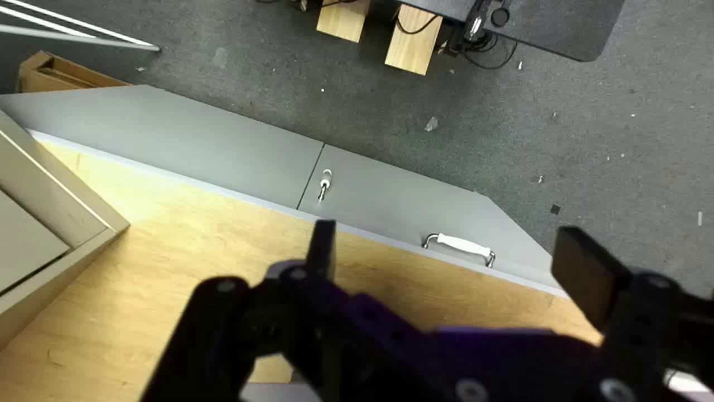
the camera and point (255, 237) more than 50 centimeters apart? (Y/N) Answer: Y.
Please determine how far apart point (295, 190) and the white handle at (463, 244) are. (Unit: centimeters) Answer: Somewhere around 34.7 centimeters.
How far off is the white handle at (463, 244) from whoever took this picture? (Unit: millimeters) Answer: Somewhere near 762 millimeters.
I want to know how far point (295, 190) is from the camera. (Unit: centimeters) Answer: About 83.1 centimeters.
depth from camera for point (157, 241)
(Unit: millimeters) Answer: 641 millimeters from the camera.
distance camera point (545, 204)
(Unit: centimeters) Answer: That's 179.8 centimeters.
